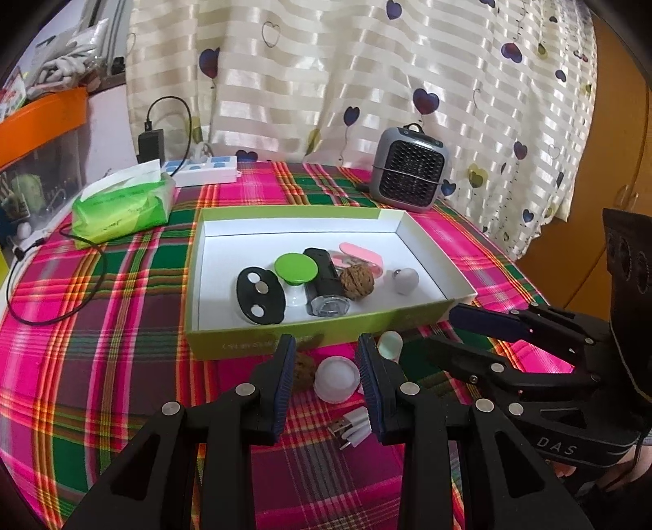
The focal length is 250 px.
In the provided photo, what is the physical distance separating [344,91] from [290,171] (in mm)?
191

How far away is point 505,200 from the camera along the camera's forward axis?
72.3 centimetres

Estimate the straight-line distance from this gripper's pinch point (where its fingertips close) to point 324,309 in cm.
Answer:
6.0

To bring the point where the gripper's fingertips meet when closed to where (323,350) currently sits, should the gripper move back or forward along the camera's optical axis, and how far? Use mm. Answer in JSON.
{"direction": "forward", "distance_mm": 44}

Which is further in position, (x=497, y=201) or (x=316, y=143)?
(x=497, y=201)

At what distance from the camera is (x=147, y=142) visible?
0.917ft

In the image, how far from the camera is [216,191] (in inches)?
13.09

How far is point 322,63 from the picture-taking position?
349mm

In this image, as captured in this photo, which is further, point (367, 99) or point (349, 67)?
point (367, 99)

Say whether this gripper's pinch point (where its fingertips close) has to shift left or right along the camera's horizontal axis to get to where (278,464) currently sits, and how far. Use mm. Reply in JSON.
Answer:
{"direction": "left", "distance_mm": 26}

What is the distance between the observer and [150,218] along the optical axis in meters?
0.224

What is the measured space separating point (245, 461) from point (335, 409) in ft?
0.336

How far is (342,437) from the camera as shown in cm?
12.3

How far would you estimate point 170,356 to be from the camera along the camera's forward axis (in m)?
0.143

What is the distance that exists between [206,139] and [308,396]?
18.57 inches

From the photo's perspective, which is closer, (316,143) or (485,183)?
(316,143)

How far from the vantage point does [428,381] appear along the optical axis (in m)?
0.169

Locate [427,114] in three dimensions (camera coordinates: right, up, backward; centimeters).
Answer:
(23.7, 37.9, -46.1)

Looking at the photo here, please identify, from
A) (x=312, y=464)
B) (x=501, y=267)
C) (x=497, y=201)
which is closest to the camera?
(x=312, y=464)

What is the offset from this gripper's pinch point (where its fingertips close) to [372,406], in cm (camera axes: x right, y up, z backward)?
(1.7, -1.1, 5.1)

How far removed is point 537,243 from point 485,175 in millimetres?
426

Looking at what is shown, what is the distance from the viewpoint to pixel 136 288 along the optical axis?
0.177 metres

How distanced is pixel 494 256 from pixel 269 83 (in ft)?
1.625

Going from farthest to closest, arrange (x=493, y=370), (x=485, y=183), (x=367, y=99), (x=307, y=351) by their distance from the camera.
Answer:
(x=485, y=183) → (x=367, y=99) → (x=307, y=351) → (x=493, y=370)

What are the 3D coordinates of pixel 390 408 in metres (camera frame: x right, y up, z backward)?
(0.021, -0.042, -0.071)

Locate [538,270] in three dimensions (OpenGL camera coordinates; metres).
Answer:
(0.853, 0.025, -0.741)

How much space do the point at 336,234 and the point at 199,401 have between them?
0.225 metres
